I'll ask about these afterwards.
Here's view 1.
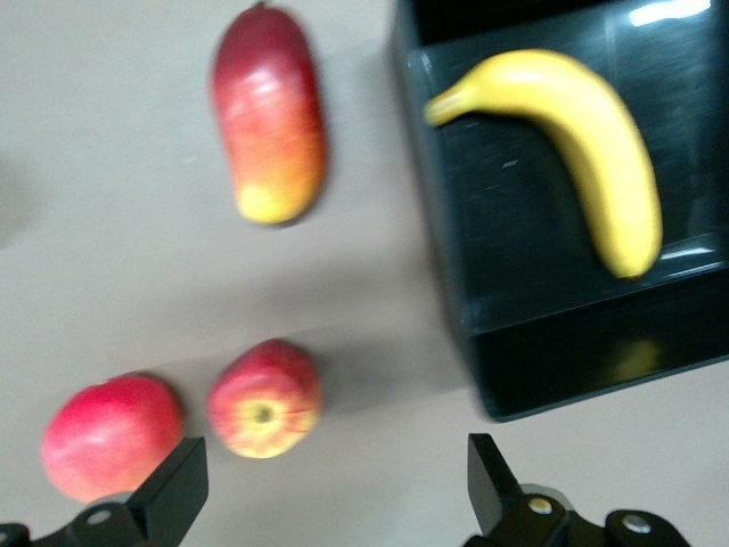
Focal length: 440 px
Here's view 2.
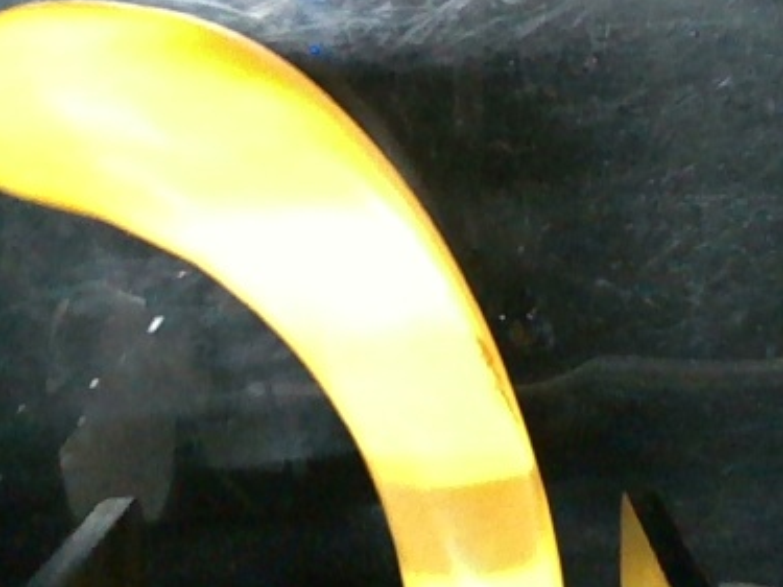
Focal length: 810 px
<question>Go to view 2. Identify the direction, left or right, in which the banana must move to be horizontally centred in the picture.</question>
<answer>right</answer>
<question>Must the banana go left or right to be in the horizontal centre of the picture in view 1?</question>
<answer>left</answer>
